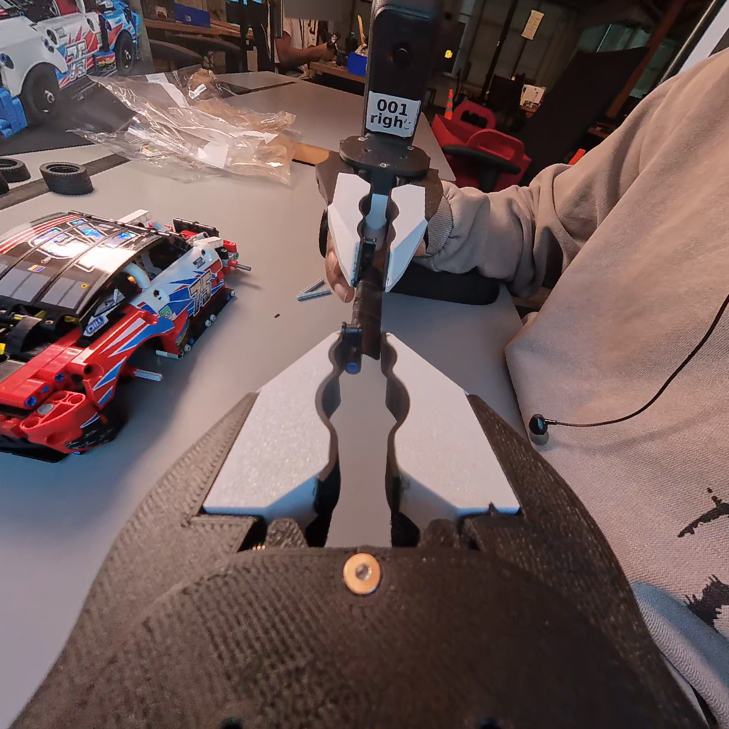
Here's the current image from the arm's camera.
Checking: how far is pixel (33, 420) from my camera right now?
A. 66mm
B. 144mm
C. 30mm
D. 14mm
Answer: B
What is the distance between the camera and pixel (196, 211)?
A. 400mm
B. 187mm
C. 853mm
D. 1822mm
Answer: A
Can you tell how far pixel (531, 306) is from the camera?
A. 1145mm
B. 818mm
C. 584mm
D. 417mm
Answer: D
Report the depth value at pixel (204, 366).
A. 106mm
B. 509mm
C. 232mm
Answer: C
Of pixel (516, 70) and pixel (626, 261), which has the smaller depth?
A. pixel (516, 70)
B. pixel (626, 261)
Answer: B
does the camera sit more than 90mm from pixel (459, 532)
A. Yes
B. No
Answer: B
